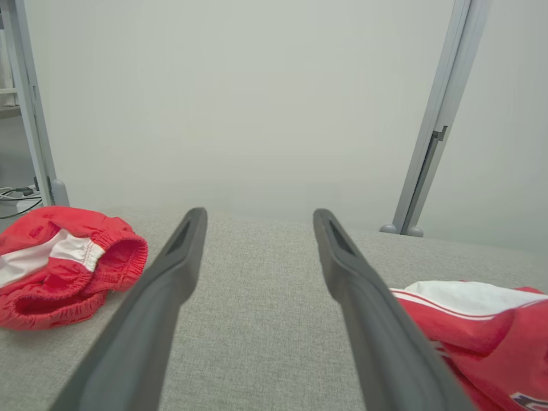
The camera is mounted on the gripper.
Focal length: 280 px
Which one is more distant from the lens: the jersey seen at column 531, row 331 or point column 109, row 244? Answer in JSON. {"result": "point column 109, row 244"}
Work out how far point column 182, row 116 is from the camera's viewpoint. Give it in m. Round it. Answer in JSON. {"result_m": 0.69}
How much distance separates the camera from point column 279, row 122? Give it in m. Round it. Answer in JSON. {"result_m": 0.67}
What's the depth to point column 262, row 44? Give it in m. Round it. Answer in JSON. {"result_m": 0.60}
What's the distance from my viewpoint to point column 192, row 74? Give it in m. Round it. Answer in JSON. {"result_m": 0.64}
What is the true 3D distance from point column 527, row 165 to point column 262, row 44? Give it in m. Round it. Answer in JSON. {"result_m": 0.67}
